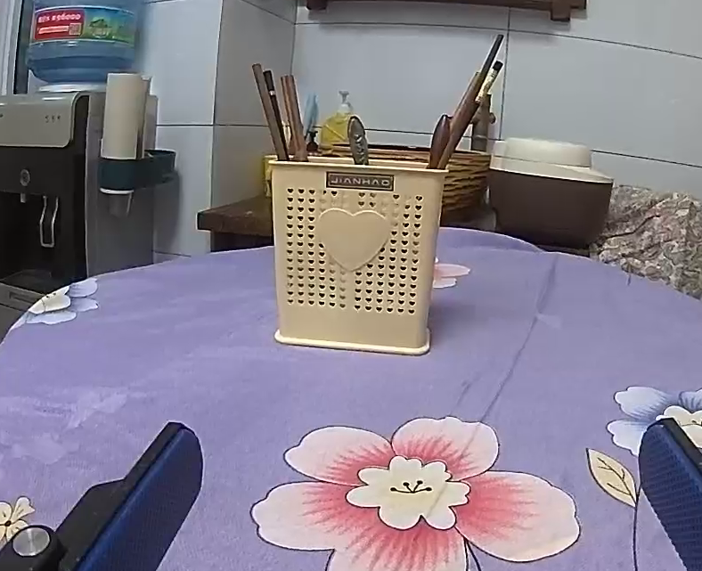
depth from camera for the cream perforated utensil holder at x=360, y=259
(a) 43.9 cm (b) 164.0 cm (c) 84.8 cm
a
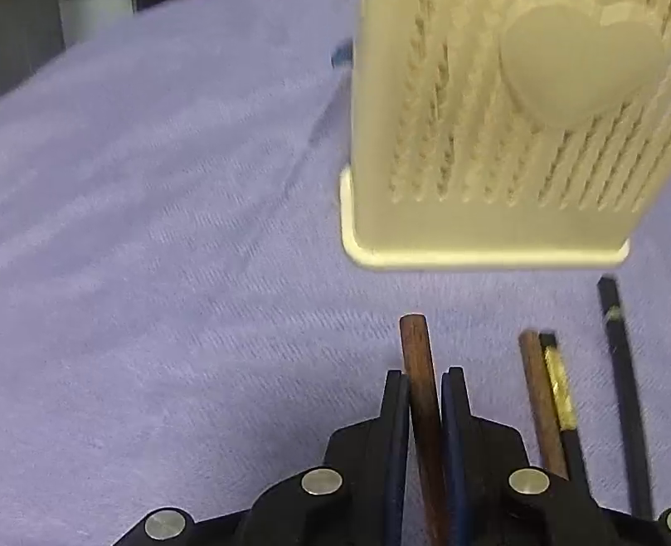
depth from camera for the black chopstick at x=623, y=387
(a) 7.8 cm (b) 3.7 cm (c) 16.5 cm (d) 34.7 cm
c
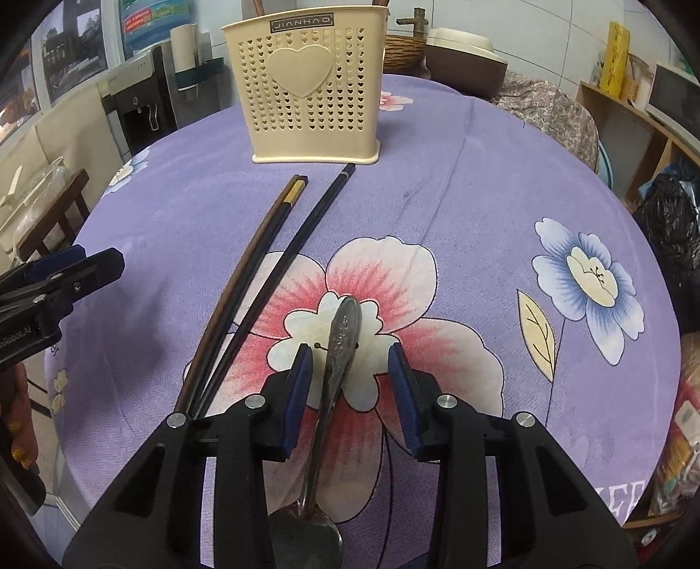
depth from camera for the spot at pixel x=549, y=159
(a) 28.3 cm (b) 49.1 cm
a
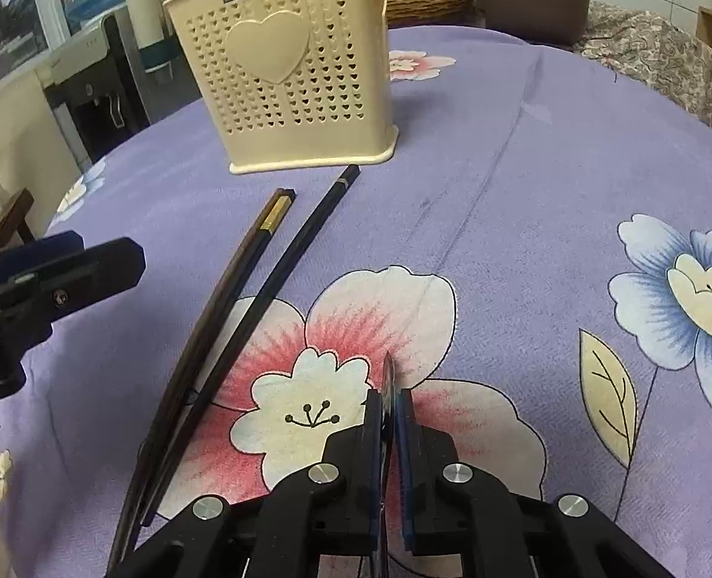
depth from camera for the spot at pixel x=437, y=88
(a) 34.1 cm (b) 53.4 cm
a
